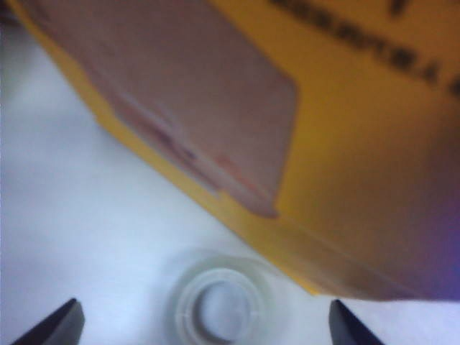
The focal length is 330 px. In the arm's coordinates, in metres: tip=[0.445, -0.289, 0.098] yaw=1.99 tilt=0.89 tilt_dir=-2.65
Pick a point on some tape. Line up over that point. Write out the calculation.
Tape: at (215, 309)
Spot straight below the gripper: (226, 304)
Offset right in the image: about -0.005 m
Offset up in the image: about -0.003 m
Image right, in the arm's axes = (cos(yaw), sin(yaw)) = (cos(1.99), sin(1.99)) = (-0.407, 0.913)
Image up, in the arm's axes = (-sin(yaw), cos(yaw)) = (-0.913, -0.407)
Move = offset right * image right + offset up * image up = -0.005 * (-0.407, 0.913) + (-0.003) * (-0.913, -0.407) = (0.005, -0.003) m
New position = tip + move = (0.445, -0.289) + (0.005, -0.003) = (0.450, -0.292) m
Length of the move = sqrt(0.005^2 + (-0.003)^2) = 0.006 m
Lined up already (within 0.02 m)? 0.006 < 0.02, so yes
